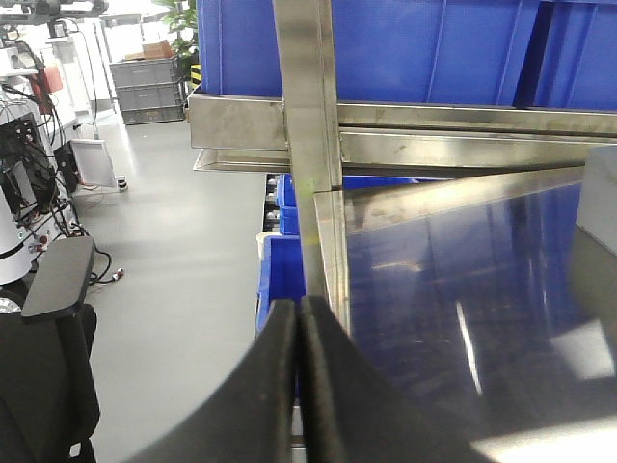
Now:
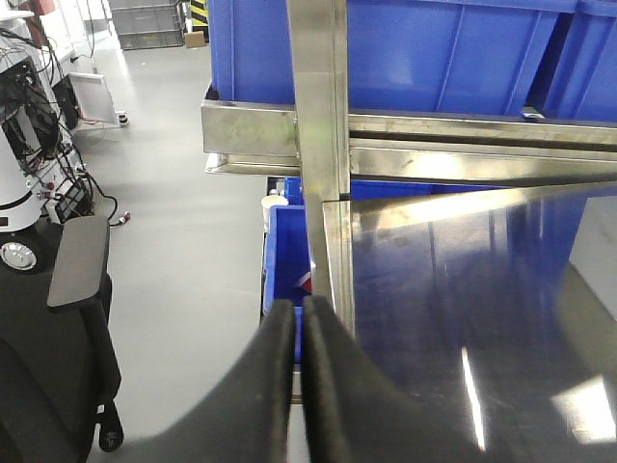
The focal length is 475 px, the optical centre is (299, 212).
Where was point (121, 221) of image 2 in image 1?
[114, 278]
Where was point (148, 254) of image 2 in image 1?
[141, 309]
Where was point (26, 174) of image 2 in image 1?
[19, 225]
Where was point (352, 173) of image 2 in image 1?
[343, 162]
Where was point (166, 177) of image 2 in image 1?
[162, 235]
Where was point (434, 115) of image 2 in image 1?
[424, 104]
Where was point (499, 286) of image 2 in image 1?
[504, 246]
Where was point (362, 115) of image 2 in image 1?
[351, 104]
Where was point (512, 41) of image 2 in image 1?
[495, 33]
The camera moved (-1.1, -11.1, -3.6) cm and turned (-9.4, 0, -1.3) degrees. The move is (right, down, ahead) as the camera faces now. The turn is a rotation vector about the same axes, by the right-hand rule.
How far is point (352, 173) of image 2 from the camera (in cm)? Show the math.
Same point in image 1: (343, 162)
Lens distortion: small
Without the rotation = (343, 162) rotated by (9.4, 0, 1.3) degrees = (346, 82)
Shift in y = 82 − 173 = -91 px
Pixels from centre = 82 − 212 = -130 px
Depth = (focal length × move down − pixels from centre × move ahead) / shift = (475 × (-11.1) − (-130) × (-3.6)) / (-91) = (-5272.5 − 468) / (-91) = -5740.5 / (-91) = 63.1 cm
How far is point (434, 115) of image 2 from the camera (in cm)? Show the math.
Same point in image 1: (424, 104)
Lens distortion: small
Without the rotation = (424, 104) rotated by (9.4, 0, 1.3) degrees = (434, 21)
Shift in y = 21 − 115 = -94 px
Pixels from centre = 21 − 212 = -191 px
Depth = (focal length × move down − pixels from centre × move ahead) / shift = (475 × (-11.1) − (-191) × (-3.6)) / (-94) = (-5272.5 − 687.6) / (-94) = -5960.1 / (-94) = 63.4 cm
